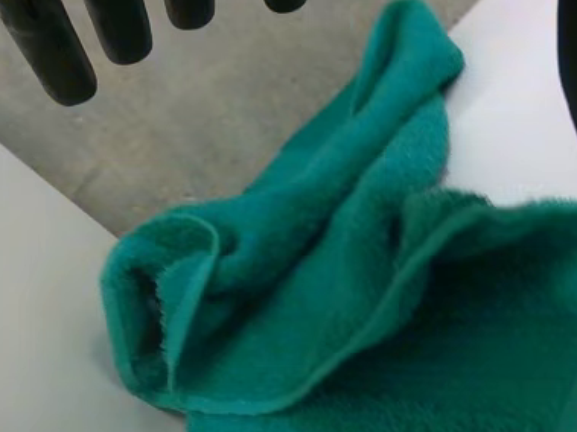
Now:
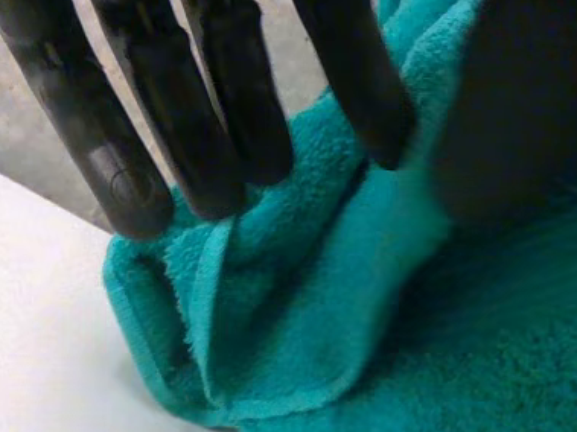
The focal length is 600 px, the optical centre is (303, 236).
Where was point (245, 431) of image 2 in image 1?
[192, 418]
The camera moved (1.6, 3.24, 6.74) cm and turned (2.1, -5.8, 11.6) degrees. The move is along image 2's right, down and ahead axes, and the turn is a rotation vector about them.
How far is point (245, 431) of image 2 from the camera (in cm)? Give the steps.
Match in image 1: (192, 418)
Lens distortion: small
With the camera's turn undone = (192, 418) rotated by (-2.1, 5.8, -11.6) degrees = (293, 453)
Disparity in x = 293 - 245 = 48 px
Pixels from centre = 293 - 303 = -10 px
Depth = (focal length * move right - pixels from centre * move ahead) / disparity = (600 * 1.6 - (-10) * 6.74) / 48 = (960 - (-67.4)) / 48 = 1027.4 / 48 = 21.4 cm
